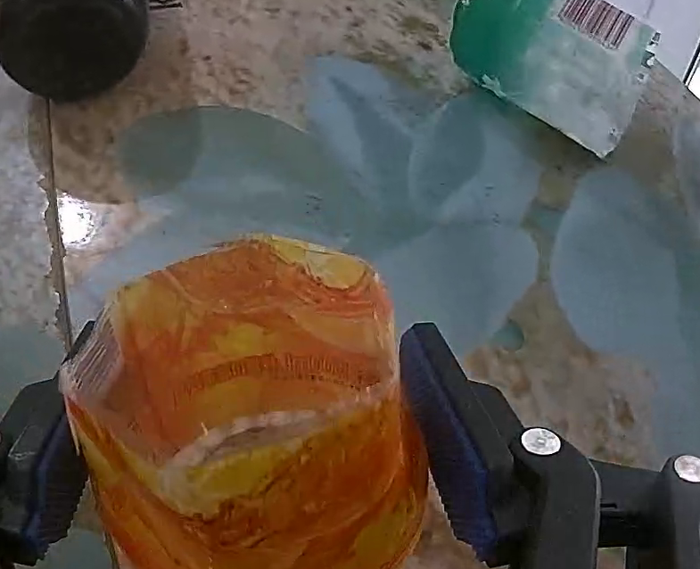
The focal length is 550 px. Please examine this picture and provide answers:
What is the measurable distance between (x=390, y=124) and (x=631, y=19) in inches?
4.19

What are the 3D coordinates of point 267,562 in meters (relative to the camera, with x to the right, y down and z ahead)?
(-0.010, 0.041, 0.072)

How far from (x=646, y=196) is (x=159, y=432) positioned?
20.8 cm

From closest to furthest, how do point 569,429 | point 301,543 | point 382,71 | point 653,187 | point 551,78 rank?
point 301,543 < point 569,429 < point 551,78 < point 653,187 < point 382,71

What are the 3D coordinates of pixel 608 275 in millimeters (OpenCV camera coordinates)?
(92, 0, 180)

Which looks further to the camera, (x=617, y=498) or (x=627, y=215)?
(x=627, y=215)

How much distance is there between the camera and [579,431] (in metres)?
0.147

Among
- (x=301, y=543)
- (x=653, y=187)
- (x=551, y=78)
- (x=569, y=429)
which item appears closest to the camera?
(x=301, y=543)

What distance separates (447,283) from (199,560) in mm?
121

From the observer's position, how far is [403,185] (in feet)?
0.635

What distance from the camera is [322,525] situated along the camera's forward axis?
0.243ft

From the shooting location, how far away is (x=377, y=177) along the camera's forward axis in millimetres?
195

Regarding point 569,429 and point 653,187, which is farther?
point 653,187

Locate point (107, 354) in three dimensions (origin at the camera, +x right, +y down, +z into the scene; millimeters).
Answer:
(-37, 12, 80)

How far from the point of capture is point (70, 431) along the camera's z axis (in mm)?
80

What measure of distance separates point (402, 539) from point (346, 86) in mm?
189

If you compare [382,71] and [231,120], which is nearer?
[231,120]

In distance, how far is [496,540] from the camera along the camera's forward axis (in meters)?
0.072

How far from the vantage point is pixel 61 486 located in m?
0.075

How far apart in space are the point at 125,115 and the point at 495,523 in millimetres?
200

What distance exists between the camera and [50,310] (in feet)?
0.495

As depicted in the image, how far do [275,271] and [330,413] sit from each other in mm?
30

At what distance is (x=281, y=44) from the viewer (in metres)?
0.238
